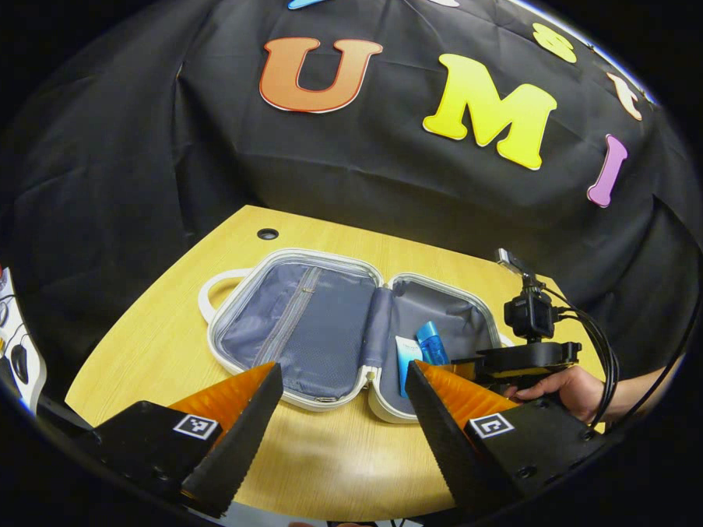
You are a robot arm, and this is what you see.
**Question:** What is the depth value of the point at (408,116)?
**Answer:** Somewhere near 449 mm.

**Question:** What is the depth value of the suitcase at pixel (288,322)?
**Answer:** Somewhere near 296 mm.

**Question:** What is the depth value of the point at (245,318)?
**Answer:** Somewhere near 282 mm.

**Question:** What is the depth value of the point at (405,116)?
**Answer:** Somewhere near 449 mm.

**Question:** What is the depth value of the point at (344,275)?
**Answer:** Somewhere near 402 mm.

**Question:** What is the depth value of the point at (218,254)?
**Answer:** Somewhere near 452 mm.

